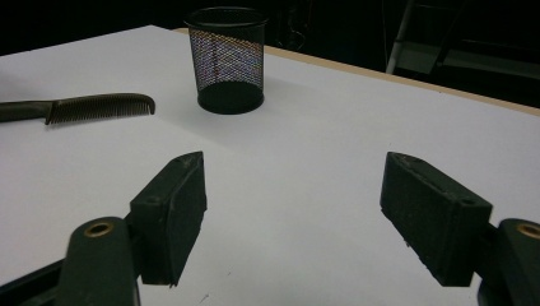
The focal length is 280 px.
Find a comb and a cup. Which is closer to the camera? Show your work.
Comb: at (96, 107), depth: about 31.1 cm
Cup: at (227, 60), depth: about 28.2 cm
Depths: 28.2 < 31.1
Closer to the camera: cup
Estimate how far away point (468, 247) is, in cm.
6.8
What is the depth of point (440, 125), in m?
0.31
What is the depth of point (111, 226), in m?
0.07
